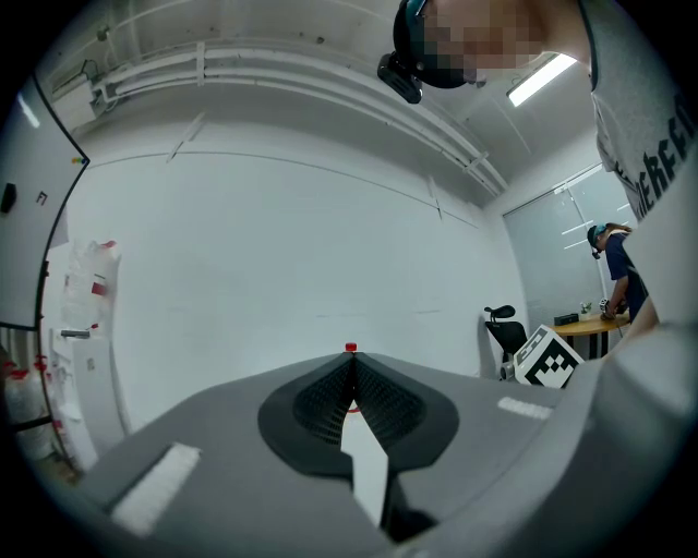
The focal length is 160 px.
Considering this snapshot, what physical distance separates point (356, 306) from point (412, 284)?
490 millimetres

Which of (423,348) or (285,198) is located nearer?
(285,198)

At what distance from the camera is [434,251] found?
1366 millimetres

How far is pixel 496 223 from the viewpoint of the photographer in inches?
77.03

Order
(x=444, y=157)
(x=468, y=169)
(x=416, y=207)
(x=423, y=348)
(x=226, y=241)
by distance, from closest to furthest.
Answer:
(x=226, y=241)
(x=423, y=348)
(x=416, y=207)
(x=468, y=169)
(x=444, y=157)

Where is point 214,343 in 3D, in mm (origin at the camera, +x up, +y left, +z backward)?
(-319, 648, -623)

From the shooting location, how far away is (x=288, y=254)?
2.861 feet

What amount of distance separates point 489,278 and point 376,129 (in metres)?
2.329

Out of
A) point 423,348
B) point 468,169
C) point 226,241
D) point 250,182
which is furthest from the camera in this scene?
point 468,169

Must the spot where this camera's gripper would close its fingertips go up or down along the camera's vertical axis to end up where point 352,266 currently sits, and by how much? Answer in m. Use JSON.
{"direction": "up", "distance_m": 0.120}

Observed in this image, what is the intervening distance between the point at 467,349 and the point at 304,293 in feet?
4.983

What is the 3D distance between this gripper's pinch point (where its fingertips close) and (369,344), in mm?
895

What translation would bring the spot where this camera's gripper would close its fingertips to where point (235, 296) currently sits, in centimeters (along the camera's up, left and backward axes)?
(-4.5, 57.7, -60.6)

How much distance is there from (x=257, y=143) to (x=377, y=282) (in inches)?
54.26

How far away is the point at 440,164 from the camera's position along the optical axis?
199.2cm

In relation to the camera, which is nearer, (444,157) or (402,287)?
(402,287)

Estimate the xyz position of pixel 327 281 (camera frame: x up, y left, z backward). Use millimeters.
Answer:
(-26, 127, -925)

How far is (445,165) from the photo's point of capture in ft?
6.812

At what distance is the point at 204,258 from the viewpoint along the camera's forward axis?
68.5 centimetres

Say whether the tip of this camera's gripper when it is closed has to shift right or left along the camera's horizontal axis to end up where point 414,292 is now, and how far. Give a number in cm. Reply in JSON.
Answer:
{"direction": "right", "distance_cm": 46.8}

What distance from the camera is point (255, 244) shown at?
0.812 meters

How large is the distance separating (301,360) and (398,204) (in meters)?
1.370

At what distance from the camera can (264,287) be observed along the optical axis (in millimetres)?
784

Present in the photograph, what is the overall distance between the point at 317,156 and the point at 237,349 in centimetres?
141.8

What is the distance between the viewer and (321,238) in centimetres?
97.0

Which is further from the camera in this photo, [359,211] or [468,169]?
[468,169]

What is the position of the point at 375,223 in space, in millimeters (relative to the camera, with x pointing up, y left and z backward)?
(390, -187, -1163)
